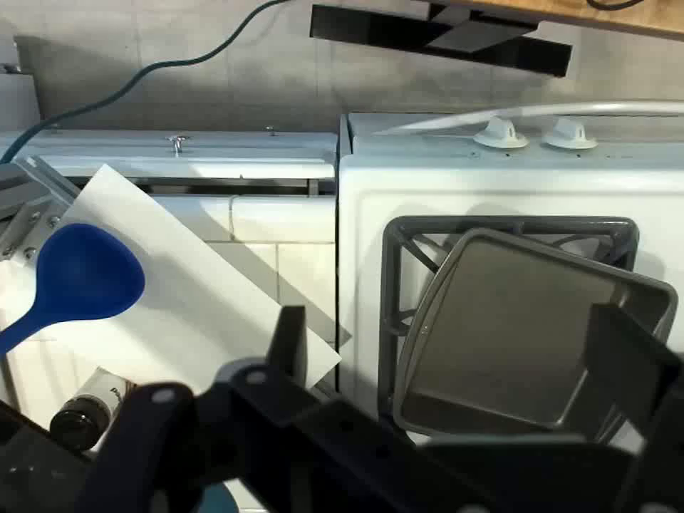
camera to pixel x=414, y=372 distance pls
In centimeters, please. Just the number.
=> 54.4
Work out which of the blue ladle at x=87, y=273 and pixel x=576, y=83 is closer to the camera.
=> blue ladle at x=87, y=273
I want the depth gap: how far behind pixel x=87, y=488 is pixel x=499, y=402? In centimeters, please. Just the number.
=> 47.3
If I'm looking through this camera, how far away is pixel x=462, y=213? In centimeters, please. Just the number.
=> 52.4
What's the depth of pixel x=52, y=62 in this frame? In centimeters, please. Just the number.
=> 136.5
